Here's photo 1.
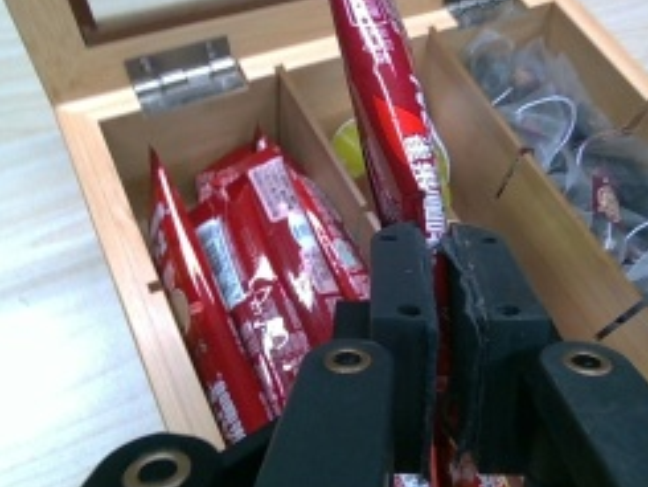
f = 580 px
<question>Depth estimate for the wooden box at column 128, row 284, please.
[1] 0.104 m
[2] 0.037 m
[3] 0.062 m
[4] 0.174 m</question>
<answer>[4]</answer>
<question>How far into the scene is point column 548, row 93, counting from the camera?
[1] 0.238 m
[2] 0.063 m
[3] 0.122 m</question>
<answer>[1]</answer>
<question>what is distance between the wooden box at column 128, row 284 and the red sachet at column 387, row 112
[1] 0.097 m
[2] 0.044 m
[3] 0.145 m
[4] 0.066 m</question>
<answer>[1]</answer>
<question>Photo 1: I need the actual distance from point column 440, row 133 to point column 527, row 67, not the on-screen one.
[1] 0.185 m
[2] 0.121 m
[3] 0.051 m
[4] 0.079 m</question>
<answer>[3]</answer>
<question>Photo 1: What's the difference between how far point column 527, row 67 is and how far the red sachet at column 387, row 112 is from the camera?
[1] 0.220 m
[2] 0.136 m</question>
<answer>[2]</answer>
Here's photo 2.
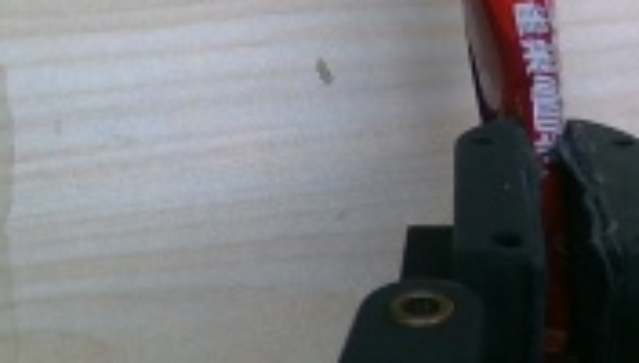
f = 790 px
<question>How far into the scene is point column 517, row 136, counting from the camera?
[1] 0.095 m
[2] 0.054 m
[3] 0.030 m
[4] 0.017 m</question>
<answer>[1]</answer>
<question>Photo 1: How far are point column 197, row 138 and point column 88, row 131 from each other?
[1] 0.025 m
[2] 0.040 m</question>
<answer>[2]</answer>
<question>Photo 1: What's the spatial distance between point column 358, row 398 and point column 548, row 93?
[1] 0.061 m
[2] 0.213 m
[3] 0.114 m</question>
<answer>[2]</answer>
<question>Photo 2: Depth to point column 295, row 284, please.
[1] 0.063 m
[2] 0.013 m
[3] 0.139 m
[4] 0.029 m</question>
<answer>[3]</answer>
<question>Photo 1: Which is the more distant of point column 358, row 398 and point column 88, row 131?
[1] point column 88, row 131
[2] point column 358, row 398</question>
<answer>[1]</answer>
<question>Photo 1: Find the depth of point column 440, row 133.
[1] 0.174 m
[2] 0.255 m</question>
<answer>[2]</answer>
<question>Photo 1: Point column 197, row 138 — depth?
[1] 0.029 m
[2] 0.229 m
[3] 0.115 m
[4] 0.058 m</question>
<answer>[2]</answer>
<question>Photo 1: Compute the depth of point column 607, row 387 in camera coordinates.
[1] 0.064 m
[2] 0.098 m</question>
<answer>[1]</answer>
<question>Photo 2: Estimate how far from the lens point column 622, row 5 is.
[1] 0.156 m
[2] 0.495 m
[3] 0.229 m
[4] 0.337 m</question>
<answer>[1]</answer>
